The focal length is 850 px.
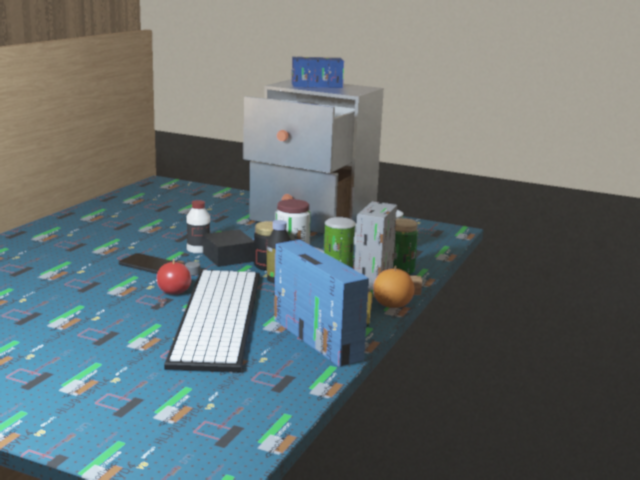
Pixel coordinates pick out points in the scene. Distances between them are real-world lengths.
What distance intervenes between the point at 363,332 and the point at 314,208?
684 mm

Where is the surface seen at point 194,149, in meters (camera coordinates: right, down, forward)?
(-0.995, -0.717, 6.704)

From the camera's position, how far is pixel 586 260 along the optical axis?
4.60 metres

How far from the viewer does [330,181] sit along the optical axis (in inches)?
81.28

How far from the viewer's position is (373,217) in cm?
170.7

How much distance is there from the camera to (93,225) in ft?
7.00

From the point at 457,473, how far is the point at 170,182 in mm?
1275

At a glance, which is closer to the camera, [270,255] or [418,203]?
[270,255]

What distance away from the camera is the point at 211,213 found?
2.27 metres

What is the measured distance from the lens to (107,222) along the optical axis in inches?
85.09

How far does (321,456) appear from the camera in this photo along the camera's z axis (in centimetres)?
273.0

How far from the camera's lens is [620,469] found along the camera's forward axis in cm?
272.6

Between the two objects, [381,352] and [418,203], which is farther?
[418,203]

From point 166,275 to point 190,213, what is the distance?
0.954 feet

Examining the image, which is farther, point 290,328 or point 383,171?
point 383,171

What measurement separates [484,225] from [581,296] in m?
1.11

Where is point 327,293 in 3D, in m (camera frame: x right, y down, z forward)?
(0.013, 0.092, 1.459)

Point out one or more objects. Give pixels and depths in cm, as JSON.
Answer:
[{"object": "bottle", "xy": [197, 226], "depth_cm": 195.5}]
